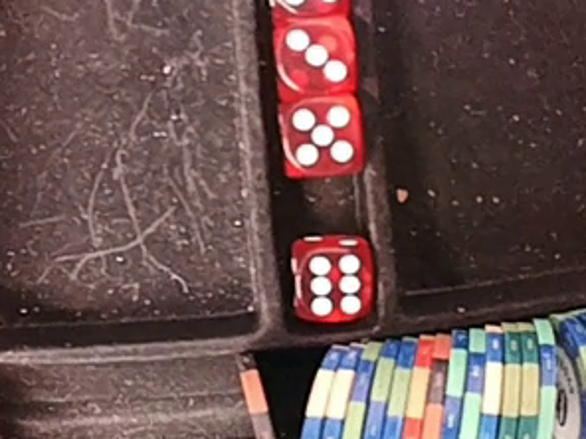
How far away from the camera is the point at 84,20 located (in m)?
0.142

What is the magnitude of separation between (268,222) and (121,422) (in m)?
0.062

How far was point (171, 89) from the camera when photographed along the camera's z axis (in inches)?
5.71

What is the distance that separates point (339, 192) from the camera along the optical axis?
0.147m

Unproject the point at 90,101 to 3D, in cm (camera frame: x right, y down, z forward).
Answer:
(-4.6, -2.6, 14.5)

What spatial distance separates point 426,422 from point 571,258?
0.191 ft

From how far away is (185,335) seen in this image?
0.142 metres

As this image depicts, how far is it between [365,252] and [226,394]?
48mm

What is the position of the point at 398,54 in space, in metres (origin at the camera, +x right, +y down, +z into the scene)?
(0.023, -0.036, 0.144)

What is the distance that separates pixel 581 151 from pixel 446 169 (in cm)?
3.3

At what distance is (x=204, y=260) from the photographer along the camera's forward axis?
15.0cm

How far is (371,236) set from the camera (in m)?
0.138

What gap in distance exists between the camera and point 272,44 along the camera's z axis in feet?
0.452

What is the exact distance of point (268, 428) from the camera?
0.121 m

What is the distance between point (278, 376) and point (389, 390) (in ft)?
0.079

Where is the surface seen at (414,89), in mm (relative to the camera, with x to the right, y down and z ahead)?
(27, -28, 145)

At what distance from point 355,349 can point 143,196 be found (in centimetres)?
5.7

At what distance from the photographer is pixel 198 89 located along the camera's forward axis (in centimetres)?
14.5
